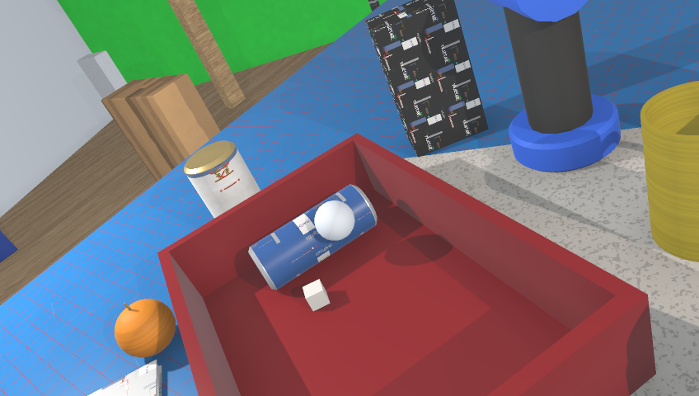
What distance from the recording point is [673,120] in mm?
406

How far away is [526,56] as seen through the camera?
0.505 metres

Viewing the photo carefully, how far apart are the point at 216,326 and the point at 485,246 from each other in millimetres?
288

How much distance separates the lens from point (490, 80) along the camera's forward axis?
0.779m

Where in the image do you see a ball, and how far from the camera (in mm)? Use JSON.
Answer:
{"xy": [334, 220], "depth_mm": 503}

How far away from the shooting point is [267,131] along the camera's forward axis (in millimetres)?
947

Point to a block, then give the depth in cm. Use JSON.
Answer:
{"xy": [316, 294], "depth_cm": 50.1}

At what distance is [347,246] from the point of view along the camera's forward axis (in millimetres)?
573

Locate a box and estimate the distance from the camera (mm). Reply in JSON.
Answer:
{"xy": [429, 73], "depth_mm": 618}

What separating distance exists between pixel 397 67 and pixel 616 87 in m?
0.268

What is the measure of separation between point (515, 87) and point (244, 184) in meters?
0.395

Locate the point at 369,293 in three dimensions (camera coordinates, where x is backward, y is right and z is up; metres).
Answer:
(-0.500, 0.019, -0.090)

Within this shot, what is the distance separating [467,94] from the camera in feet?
2.091

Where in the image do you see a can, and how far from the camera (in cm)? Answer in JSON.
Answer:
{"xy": [306, 241], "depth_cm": 53.5}

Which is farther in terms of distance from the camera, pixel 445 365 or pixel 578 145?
pixel 578 145

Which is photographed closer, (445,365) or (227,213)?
(445,365)

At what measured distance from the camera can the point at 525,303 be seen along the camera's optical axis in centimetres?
42.3

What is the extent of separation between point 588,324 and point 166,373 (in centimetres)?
40.2

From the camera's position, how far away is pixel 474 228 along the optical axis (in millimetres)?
442

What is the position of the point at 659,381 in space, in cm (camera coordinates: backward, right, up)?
(-33.8, 19.8, -11.7)

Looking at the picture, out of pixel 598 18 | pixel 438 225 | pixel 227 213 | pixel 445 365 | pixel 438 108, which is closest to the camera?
pixel 445 365
